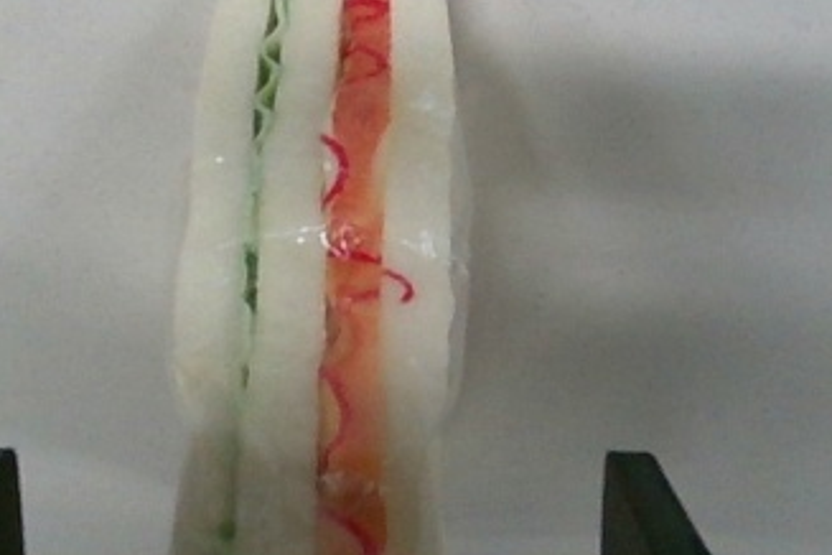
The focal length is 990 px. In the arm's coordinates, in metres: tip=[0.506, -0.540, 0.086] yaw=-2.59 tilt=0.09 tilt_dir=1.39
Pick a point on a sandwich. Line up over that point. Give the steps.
Sandwich: pixel (321, 286)
Where the gripper would land: (320, 464)
Gap right in the picture ≈ 0.000 m
Gap up in the picture ≈ 0.027 m
Picture right, in the arm's axes = (cos(yaw), sin(yaw)) = (cos(-2.59), sin(-2.59)) = (-0.852, -0.524)
Picture up, in the arm's axes = (-sin(yaw), cos(yaw)) = (0.524, -0.852)
Move = gap right × picture right + gap up × picture up = 0.000 × (-0.852, -0.524) + 0.027 × (0.524, -0.852) = (0.014, -0.023) m
Goal = tip + move = (0.506, -0.540) + (0.014, -0.023) = (0.520, -0.563) m
Length of the move = √(0.014² + (-0.023)²) = 0.027 m
Lined up to begin with (within 0.02 m)? 0.027 ≥ 0.02, so no
